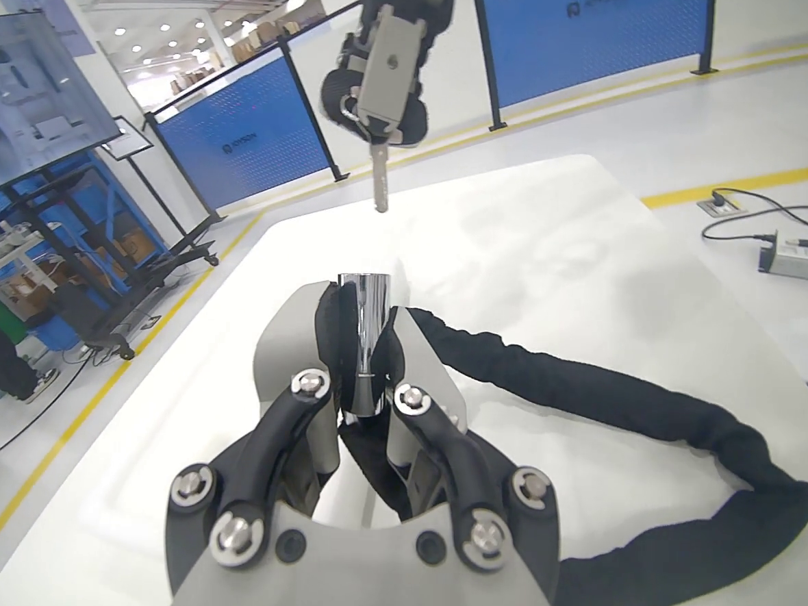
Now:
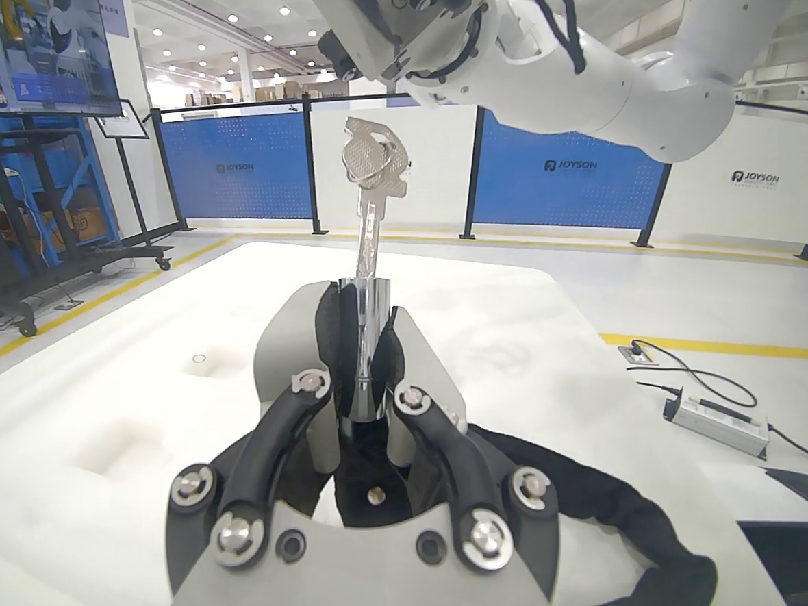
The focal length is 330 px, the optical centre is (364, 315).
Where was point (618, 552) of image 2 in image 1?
[691, 462]
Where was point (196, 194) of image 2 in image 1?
[215, 182]
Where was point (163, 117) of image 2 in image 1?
[158, 118]
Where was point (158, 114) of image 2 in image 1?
[152, 117]
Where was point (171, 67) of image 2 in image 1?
[146, 61]
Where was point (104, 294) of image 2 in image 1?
[175, 304]
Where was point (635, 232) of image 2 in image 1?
[694, 58]
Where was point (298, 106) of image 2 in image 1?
[277, 51]
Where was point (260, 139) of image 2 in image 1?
[252, 102]
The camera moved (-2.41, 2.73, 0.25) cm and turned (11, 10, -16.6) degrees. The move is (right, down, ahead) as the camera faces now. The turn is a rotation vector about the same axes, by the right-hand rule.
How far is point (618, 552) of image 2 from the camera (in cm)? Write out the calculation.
Same point in image 1: (691, 462)
Lens distortion: too large to triangulate
Depth by eye ≈ 17.1 cm
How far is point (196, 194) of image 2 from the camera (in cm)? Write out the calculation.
Same point in image 1: (215, 182)
Lens distortion: small
With the camera's turn undone = (215, 182) rotated by (-11, -10, 16.6) degrees = (191, 197)
Disparity in x = 191 − 196 = -5 px, too small to triangulate
Depth by eye ≈ 328.6 cm
